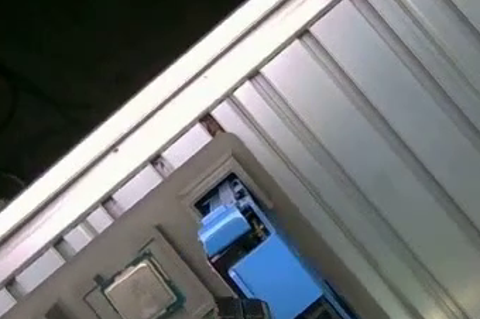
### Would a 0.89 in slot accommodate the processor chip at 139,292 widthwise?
no

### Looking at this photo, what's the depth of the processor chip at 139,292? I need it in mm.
323 mm

